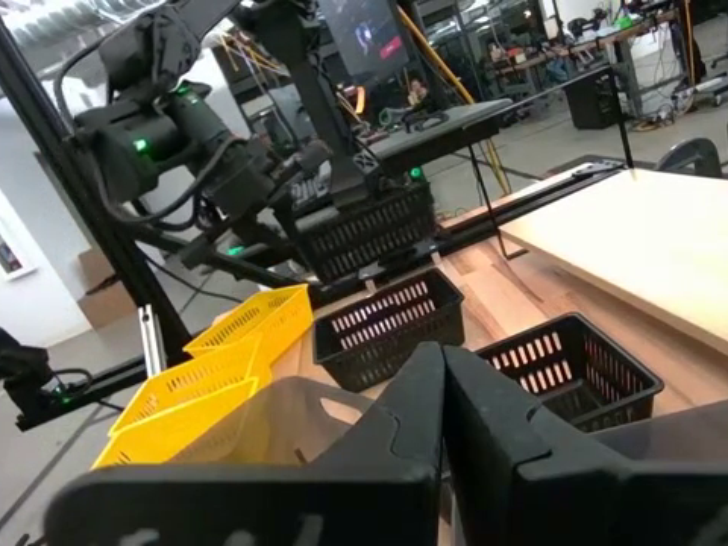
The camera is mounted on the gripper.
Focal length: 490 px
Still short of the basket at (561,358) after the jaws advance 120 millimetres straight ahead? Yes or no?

Yes.

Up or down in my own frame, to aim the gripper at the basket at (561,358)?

Down.

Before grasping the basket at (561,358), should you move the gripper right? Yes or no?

Yes.

